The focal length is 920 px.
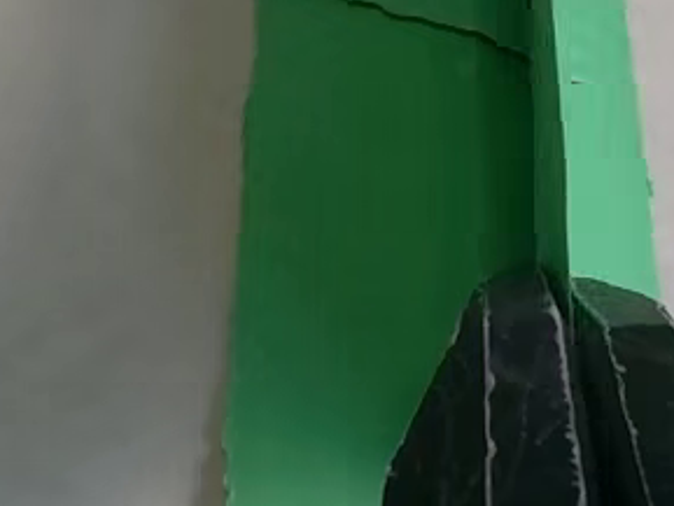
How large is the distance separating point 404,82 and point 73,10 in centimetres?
4.3

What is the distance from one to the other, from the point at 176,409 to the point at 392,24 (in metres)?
0.06

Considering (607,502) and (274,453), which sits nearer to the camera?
(607,502)

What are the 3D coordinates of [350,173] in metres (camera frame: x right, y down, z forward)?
(0.002, -0.011, 0.122)

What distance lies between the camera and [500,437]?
2.59 inches

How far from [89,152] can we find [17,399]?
1.11 inches

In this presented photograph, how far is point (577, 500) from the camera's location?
6.1cm

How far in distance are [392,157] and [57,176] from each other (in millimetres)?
42

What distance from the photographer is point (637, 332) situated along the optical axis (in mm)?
75

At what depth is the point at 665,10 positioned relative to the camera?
165mm

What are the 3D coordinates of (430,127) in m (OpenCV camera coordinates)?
(0.013, -0.018, 0.126)

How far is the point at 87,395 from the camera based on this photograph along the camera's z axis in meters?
0.10

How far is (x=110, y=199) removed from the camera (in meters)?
0.11

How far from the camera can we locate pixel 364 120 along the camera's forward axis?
12.5cm

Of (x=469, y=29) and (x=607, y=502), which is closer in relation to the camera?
(x=607, y=502)

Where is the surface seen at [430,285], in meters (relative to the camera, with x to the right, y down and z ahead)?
(0.012, 0.004, 0.118)

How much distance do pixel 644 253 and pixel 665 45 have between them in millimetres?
75

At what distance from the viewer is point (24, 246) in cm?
10.5

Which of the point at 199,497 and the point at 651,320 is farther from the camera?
the point at 199,497

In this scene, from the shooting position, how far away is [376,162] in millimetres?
123

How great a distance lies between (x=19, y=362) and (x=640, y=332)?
64mm
